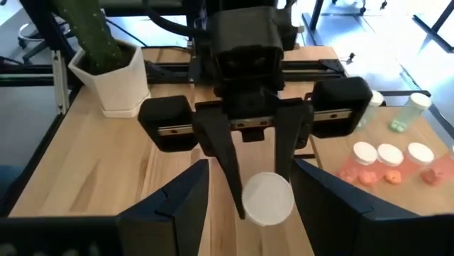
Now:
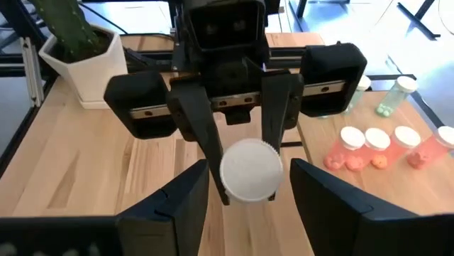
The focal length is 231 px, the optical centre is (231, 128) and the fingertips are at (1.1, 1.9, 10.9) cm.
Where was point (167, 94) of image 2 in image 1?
[192, 117]
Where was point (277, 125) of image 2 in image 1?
[289, 149]
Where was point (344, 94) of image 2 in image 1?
[351, 121]
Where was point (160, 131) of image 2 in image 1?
[182, 146]
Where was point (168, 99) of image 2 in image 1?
[193, 122]
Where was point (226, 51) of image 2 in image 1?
[246, 80]
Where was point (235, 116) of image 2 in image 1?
[250, 135]
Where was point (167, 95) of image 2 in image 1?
[192, 117]
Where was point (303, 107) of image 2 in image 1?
[313, 130]
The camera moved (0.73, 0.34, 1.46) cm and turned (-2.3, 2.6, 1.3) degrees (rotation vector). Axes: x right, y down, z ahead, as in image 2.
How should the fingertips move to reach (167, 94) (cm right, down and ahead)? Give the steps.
Same point in image 1: (192, 117)
Lens distortion: small, but there's too little parallax to triangulate reliably
Depth ≈ 16.0 cm
Right of the camera = (x - centre x) · depth / focal length = (167 - 231) · 16.0 / 231 = -4.4 cm
Down from the camera = (y - centre y) · depth / focal length = (94 - 128) · 16.0 / 231 = -2.4 cm
From the fingertips = (right, down, depth) - fingertips = (-4.4, -2.4, 16.0) - (1.1, 1.9, 10.9) = (-5.5, -4.3, 5.1) cm
If I closed now, would that point be between the fingertips? no
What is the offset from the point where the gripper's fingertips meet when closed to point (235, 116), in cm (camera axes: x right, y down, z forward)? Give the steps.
Same point in image 1: (250, 135)
Lens distortion: small
Corrected for the turn = (250, 135) rotated by (2.3, -2.6, -1.3) degrees = (240, 125)
Shift in y = 125 - 116 = 9 px, too small to triangulate
Depth ≈ 19.6 cm
Right of the camera = (x - centre x) · depth / focal length = (235 - 231) · 19.6 / 231 = 0.3 cm
Down from the camera = (y - centre y) · depth / focal length = (116 - 128) · 19.6 / 231 = -1.0 cm
From the fingertips = (right, down, depth) - fingertips = (0.3, -1.0, 19.6) - (1.1, 1.9, 10.9) = (-0.8, -2.9, 8.7) cm
If I closed now, would that point be between the fingertips? no
